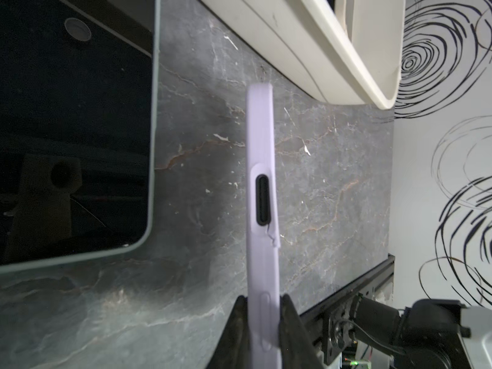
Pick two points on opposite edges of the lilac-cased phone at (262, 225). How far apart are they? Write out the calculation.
True span ≈ 1.2 cm
Opposite edges: (247, 226), (278, 225)
Span in pixels = √((278 − 247)² + (226 − 225)²) = 31 px
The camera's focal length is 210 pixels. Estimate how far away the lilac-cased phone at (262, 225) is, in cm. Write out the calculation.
Depth = focal length × true span ÷ span in pixels = 210 × 1.2 ÷ 31 = 8.1 cm
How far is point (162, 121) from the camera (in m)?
0.132
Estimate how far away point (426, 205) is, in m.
0.540
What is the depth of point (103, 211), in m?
0.105
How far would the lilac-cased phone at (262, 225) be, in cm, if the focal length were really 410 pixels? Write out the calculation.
Depth = focal length × true span ÷ span in pixels = 410 × 1.2 ÷ 31 = 15.9 cm
